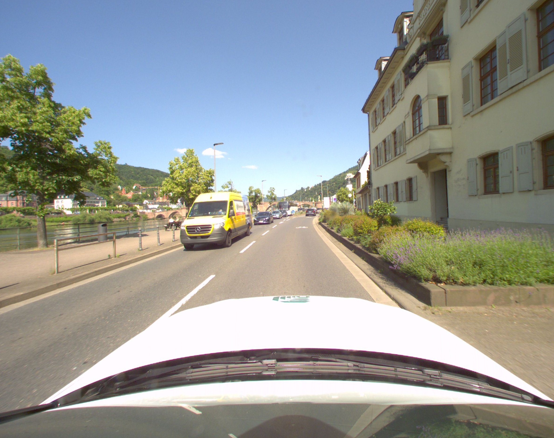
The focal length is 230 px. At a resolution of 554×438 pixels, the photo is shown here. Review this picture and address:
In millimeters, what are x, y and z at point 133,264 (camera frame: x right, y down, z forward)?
(-4786, 1481, 7927)

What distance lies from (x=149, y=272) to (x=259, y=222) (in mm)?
19061

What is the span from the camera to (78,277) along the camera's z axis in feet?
19.6

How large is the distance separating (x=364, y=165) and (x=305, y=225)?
68.8 feet

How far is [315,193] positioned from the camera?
69.1 m

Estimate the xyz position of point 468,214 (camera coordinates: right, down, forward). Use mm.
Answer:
(7983, -191, 9097)

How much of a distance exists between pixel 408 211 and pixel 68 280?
16371 mm

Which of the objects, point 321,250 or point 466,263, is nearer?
point 466,263

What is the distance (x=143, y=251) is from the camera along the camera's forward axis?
31.2 ft

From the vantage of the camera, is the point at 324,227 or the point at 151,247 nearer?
the point at 151,247

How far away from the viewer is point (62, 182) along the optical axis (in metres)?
11.4

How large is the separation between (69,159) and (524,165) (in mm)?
18023

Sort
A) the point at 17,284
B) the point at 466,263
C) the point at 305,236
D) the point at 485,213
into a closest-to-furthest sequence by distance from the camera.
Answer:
the point at 466,263, the point at 17,284, the point at 485,213, the point at 305,236

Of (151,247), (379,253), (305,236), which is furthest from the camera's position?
(305,236)

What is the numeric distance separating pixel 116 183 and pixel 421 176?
17036mm

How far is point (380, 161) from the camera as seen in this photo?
1938 centimetres

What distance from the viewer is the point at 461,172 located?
9.30 meters

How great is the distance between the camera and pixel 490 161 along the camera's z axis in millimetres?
8268

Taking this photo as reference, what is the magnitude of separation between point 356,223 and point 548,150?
5.57 metres

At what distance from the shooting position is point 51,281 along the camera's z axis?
18.8ft

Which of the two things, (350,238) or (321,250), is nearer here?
(321,250)

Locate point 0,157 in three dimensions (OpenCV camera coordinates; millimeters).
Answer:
(-12150, -2695, 10542)

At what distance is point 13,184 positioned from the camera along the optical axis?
11260mm
